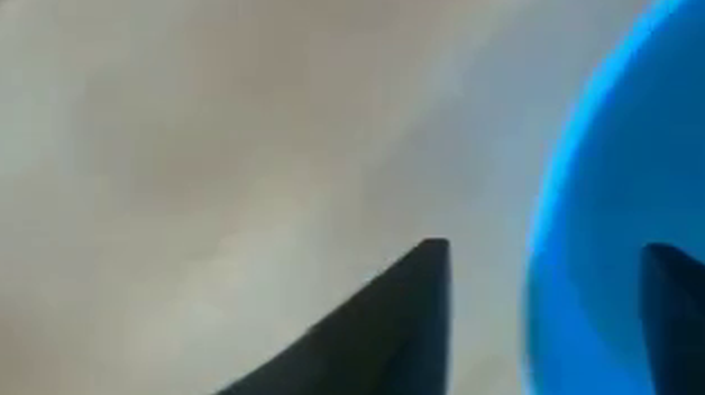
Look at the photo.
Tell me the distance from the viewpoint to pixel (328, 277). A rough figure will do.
Approx. 0.16 m.
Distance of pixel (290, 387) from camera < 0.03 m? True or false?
False.
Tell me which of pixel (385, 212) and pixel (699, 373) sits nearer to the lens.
Pixel (699, 373).
